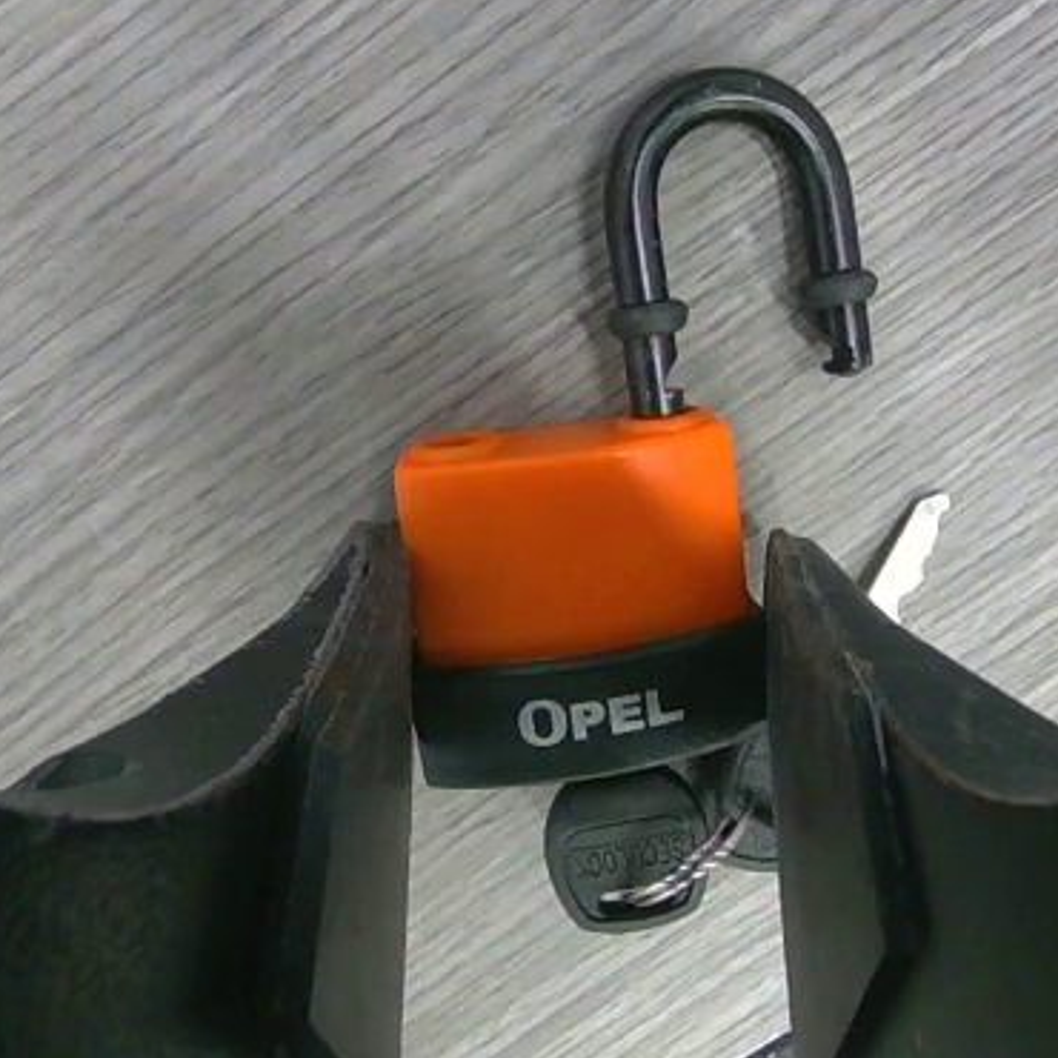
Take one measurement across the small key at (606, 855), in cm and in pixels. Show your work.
Actual size ≈ 2.2 cm
Edges: (547, 866), (707, 839)
Apparent size = √((707 - 547)² + (866 - 839)²) = 162 px
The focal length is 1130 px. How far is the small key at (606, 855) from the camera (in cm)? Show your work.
Depth = focal length × actual size / apparent size = 1130 × 2.2 / 162 = 15.3 cm
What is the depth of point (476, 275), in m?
0.146
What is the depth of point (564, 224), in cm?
14.5
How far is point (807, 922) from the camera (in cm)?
11.1
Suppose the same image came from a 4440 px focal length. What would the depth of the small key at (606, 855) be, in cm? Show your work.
Depth = focal length × actual size / apparent size = 4440 × 2.2 / 162 = 60.3 cm
